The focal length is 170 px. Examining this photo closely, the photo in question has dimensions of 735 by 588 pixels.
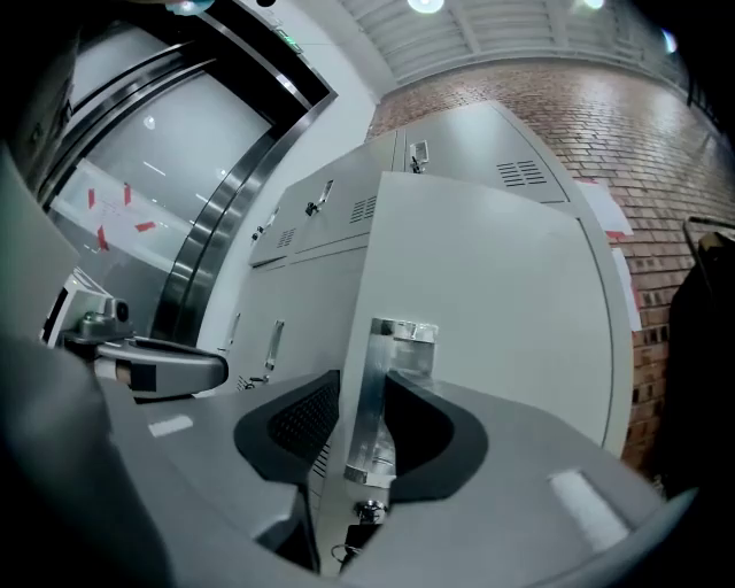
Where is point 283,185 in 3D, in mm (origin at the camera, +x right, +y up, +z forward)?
(-436, 533, 763)

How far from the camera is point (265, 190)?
27.01 inches

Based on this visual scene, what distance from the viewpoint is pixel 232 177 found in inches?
27.89

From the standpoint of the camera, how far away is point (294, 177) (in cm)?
82.6

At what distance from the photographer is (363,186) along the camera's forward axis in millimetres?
389

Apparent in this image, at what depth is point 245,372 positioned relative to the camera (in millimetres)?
380

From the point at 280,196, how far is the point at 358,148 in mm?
471

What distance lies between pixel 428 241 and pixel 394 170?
328 mm

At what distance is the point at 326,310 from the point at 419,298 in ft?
0.711

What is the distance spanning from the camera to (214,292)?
20.25 inches

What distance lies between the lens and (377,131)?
1.478m

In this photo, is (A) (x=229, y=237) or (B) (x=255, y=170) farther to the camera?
(B) (x=255, y=170)

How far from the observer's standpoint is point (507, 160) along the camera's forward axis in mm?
206

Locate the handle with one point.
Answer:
(380,391)

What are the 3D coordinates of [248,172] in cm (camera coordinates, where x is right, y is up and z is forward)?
(-69.1, 67.3, 77.5)

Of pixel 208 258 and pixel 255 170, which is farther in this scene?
pixel 255 170

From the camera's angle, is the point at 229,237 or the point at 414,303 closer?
the point at 414,303

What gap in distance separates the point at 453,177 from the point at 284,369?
0.476 metres
